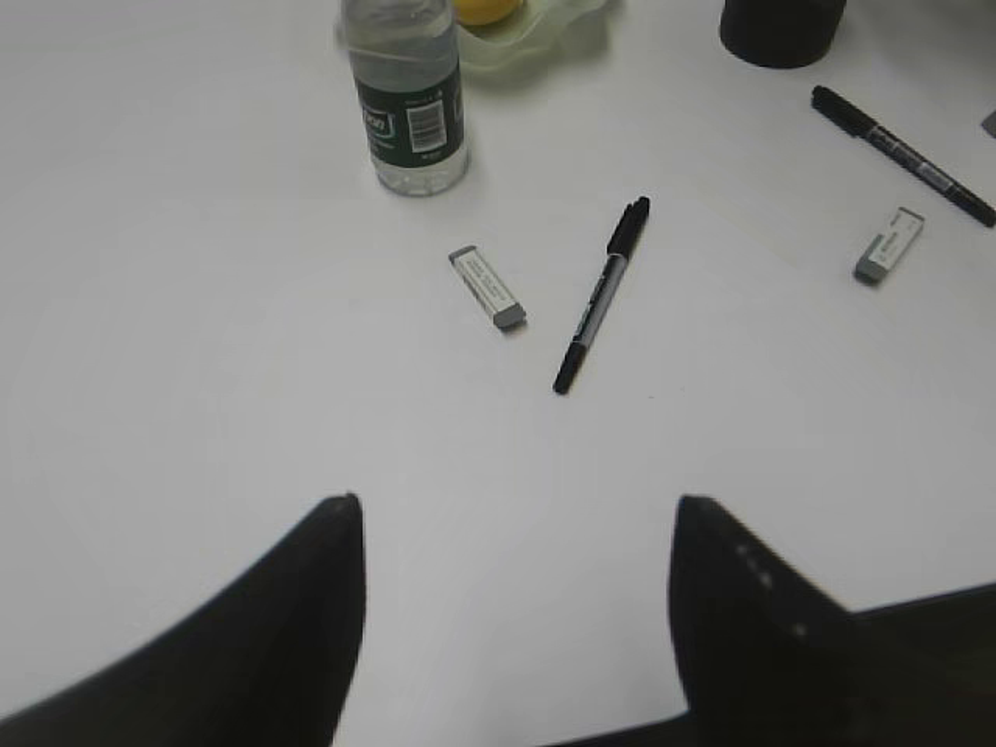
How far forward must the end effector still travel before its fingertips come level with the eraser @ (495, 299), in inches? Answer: 11.4 in
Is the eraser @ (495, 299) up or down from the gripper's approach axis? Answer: Down
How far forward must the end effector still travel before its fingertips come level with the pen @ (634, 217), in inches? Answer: 13.3 in
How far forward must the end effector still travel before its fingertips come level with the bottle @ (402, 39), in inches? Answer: 12.3 in
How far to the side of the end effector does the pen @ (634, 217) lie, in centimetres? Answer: Right: 7.4 cm
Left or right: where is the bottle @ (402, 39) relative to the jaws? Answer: Left
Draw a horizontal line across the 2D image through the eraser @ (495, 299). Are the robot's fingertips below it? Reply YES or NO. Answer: YES
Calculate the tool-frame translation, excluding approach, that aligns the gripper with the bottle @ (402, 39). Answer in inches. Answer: Left: 2.1 in / up: 3.1 in
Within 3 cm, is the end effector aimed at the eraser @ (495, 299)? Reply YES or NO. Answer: NO
